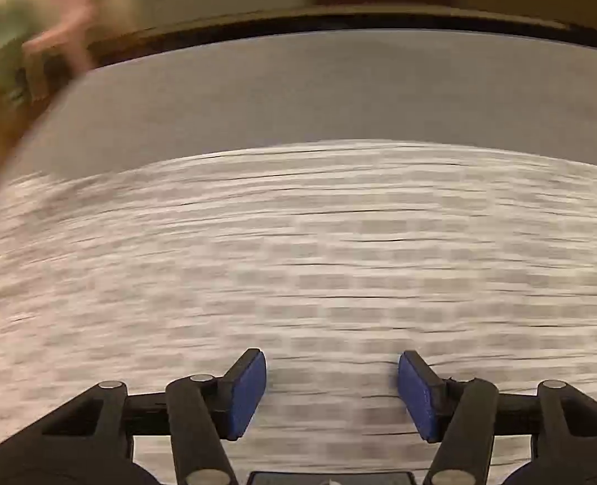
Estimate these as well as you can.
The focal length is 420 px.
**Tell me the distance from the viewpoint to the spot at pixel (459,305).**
18.8 centimetres.

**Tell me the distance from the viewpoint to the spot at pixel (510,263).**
19.8 centimetres.

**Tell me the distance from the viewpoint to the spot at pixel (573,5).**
105.5 centimetres.

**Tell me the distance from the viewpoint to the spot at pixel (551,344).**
16.6 centimetres.

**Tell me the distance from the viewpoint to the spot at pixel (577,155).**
25.3 centimetres.

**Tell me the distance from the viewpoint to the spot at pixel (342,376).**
17.4 centimetres.

